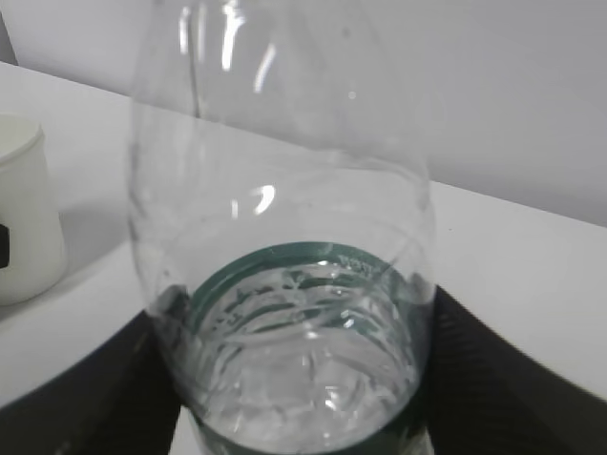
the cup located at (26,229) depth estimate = 24.6 centimeters
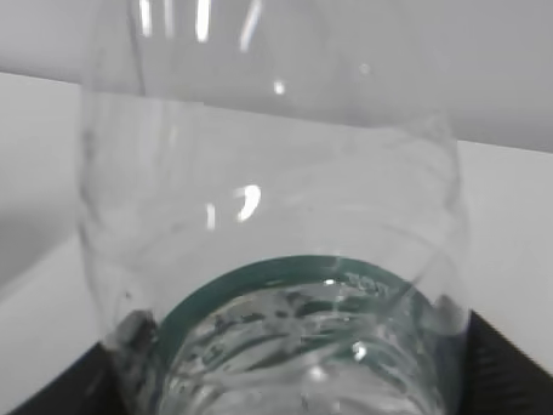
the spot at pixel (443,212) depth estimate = 28.9 centimeters
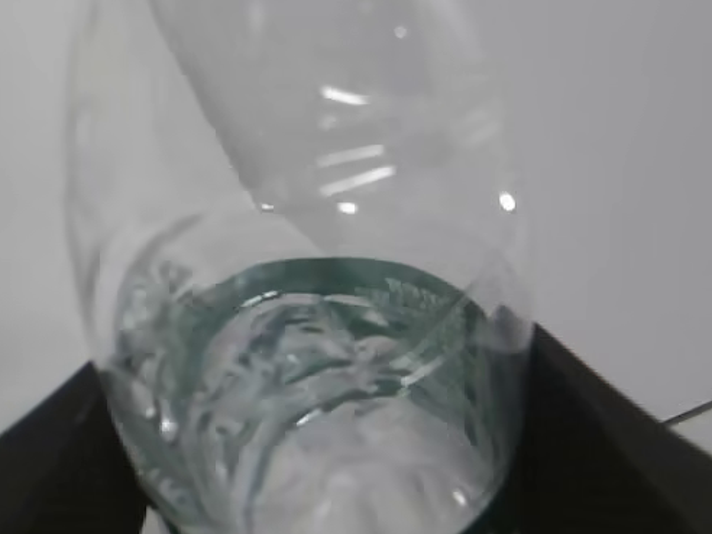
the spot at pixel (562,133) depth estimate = 35.4 centimeters
